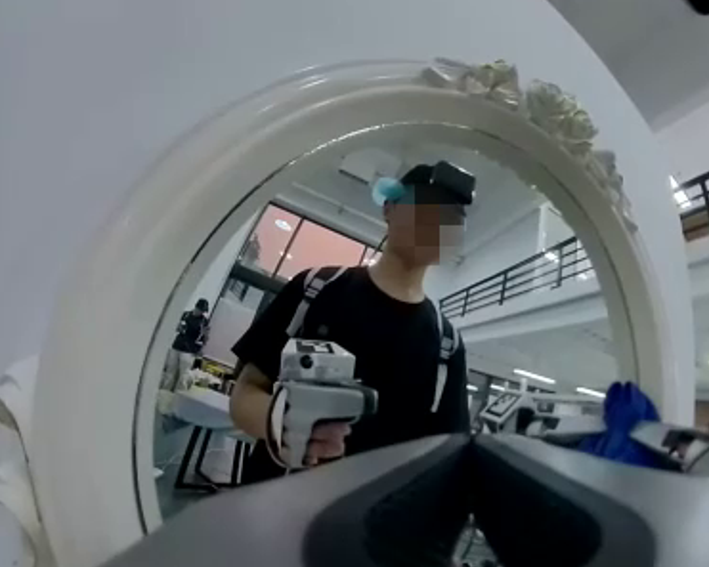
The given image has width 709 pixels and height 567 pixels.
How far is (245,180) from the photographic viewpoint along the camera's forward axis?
0.183 metres

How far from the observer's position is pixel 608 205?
0.234 metres

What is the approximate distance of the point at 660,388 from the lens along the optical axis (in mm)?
191

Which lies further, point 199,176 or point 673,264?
point 673,264

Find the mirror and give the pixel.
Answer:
(92, 321)

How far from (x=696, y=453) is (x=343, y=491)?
260 millimetres

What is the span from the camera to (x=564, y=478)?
0.176 feet

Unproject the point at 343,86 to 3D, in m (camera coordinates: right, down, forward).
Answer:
(-0.016, -0.141, 0.194)

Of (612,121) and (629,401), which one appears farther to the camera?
(612,121)

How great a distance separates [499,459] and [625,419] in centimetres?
25.3

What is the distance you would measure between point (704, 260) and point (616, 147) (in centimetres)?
224.3

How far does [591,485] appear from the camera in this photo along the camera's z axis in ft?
0.152

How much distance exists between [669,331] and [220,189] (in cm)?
45.9

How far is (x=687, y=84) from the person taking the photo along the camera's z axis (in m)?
1.425

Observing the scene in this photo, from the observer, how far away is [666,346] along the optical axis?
0.200 meters

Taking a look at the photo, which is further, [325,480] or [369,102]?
[369,102]

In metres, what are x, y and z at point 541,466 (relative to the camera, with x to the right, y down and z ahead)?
(0.051, 0.056, 0.063)

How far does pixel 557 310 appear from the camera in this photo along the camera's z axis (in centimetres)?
268.0
